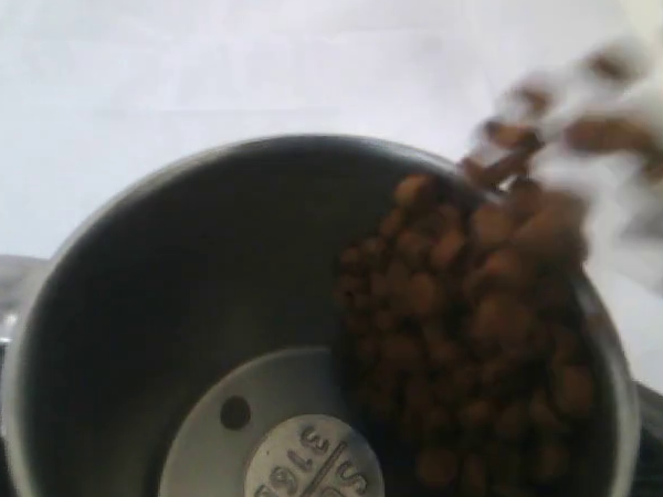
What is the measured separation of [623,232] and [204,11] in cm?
27.7

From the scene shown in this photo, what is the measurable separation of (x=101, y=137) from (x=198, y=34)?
0.249ft

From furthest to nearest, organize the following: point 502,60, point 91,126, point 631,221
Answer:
point 631,221
point 502,60
point 91,126

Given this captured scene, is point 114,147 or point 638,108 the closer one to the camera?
point 114,147

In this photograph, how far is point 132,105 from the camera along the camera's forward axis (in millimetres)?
287

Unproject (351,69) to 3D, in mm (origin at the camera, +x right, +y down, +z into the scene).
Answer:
(11, -100, 299)

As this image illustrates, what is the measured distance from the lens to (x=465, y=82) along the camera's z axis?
310 millimetres

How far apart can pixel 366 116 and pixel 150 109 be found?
11.8 cm

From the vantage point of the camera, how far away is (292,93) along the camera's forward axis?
0.974 feet

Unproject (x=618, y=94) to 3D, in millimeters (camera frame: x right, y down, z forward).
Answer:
(171, -92, 327)

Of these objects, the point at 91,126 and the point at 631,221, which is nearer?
the point at 91,126

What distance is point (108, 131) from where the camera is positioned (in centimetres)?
28.8

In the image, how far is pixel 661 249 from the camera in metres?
0.345

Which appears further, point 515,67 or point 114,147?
point 515,67

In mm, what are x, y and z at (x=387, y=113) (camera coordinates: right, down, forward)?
(32, -77, 306)

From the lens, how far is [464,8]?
304 mm

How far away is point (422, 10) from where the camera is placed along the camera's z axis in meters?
0.300

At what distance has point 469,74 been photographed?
31.0 centimetres

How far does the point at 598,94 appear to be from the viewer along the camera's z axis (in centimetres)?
32.4

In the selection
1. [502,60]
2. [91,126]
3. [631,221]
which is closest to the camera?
[91,126]

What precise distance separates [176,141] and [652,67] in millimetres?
284

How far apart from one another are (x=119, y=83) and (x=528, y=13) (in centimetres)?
23.1
